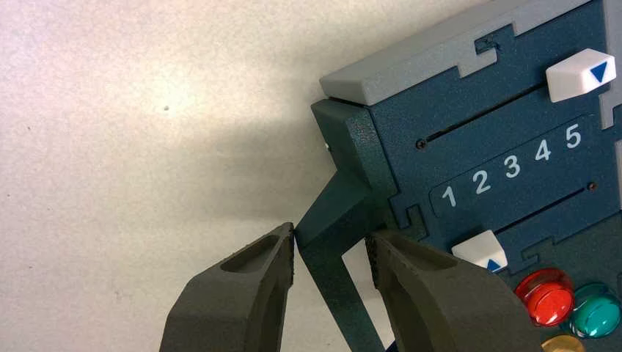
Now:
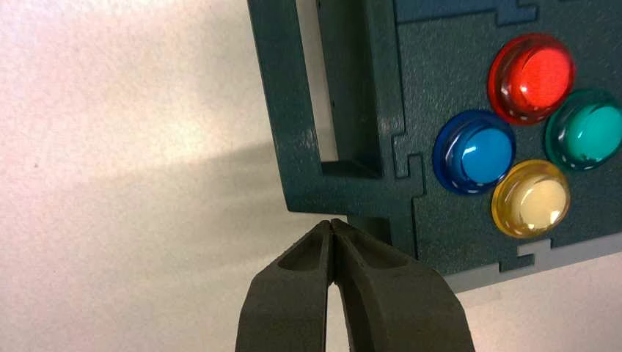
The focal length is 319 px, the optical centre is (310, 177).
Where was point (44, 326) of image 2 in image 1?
[125, 281]
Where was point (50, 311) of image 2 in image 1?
[135, 268]
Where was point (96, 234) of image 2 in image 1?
[196, 204]
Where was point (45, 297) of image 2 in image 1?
[134, 254]
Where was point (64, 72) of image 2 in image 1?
[209, 46]
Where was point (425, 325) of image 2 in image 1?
on the gripper
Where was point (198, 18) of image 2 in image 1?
[344, 21]
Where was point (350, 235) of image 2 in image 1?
on the gripper
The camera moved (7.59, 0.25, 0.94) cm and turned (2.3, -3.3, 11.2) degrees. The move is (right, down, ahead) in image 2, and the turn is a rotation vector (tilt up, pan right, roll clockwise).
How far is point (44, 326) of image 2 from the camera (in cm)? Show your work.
Same point in image 1: (125, 281)
Lens distortion: small
Corrected for the turn = (125, 281) rotated by (-2.3, 3.3, -11.2) degrees = (170, 324)
Disparity in x = 170 - 44 = 126 px
Pixels from centre = 170 - 310 = -140 px
Depth = (focal length * move right - pixels from centre * move ahead) / disparity = (319 * 7.59 - (-140) * 0.94) / 126 = (2421.21 - (-131.6)) / 126 = 2552.81 / 126 = 20.3 cm
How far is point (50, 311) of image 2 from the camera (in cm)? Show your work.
Same point in image 1: (135, 268)
Lens distortion: small
Corrected for the turn = (135, 268) rotated by (-2.3, 3.3, -11.2) degrees = (177, 309)
Disparity in x = 177 - 50 = 127 px
Pixels from centre = 177 - 310 = -133 px
Depth = (focal length * move right - pixels from centre * move ahead) / disparity = (319 * 7.59 - (-133) * 0.94) / 127 = (2421.21 - (-125.02)) / 127 = 2546.23 / 127 = 20.0 cm
